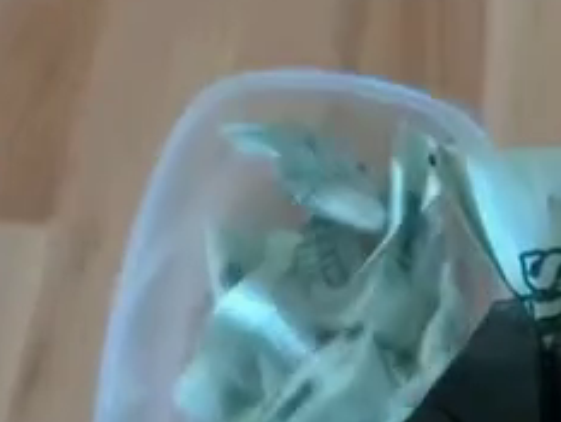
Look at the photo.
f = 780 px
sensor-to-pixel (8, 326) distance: 250 mm
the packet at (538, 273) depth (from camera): 89 mm
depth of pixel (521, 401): 73 mm
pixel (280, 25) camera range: 281 mm
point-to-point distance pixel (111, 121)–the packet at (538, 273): 202 mm
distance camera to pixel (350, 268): 233 mm
